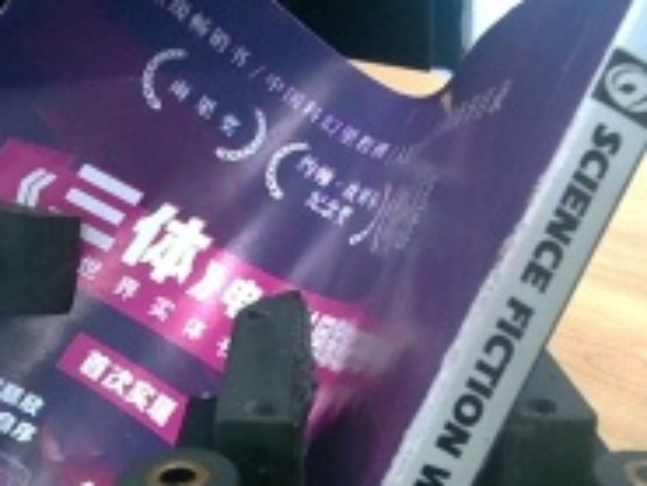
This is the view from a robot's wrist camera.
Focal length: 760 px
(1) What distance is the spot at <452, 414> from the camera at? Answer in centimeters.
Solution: 6.5 centimeters
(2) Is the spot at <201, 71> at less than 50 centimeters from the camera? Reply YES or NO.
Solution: YES
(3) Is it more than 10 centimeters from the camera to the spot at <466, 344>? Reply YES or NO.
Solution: NO
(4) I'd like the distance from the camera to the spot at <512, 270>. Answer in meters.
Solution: 0.065 meters
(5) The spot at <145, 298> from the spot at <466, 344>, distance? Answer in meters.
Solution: 0.125 meters
